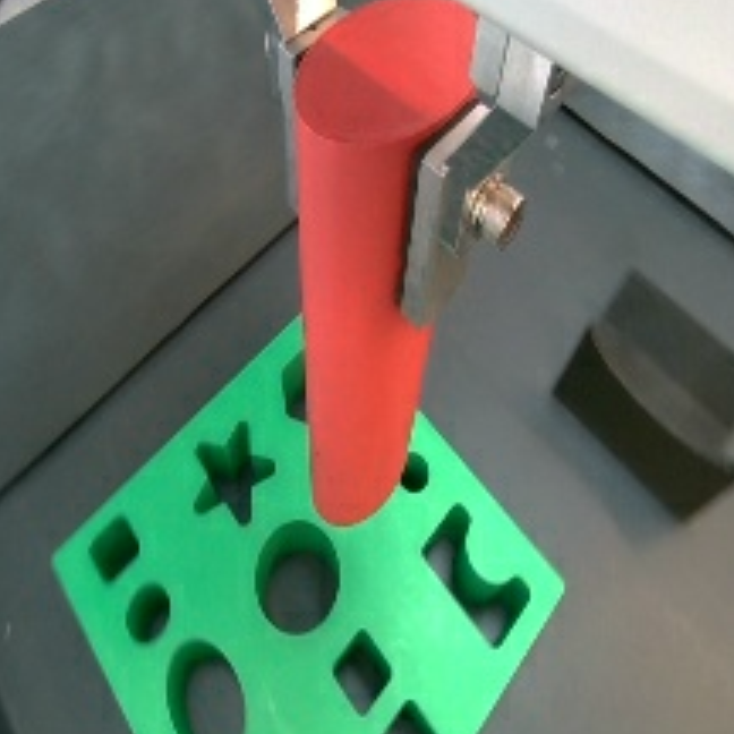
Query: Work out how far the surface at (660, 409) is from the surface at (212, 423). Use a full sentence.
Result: The surface at (660, 409) and the surface at (212, 423) sit about 33.9 cm from each other.
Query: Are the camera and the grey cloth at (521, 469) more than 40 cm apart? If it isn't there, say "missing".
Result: missing
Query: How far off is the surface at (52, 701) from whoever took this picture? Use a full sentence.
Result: The photo places the surface at (52, 701) at a depth of 34.1 cm.
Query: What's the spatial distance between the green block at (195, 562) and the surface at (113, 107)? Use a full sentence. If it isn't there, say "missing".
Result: The estimated distance from the surface at (113, 107) to the green block at (195, 562) is 26.7 cm.
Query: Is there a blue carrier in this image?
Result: nope
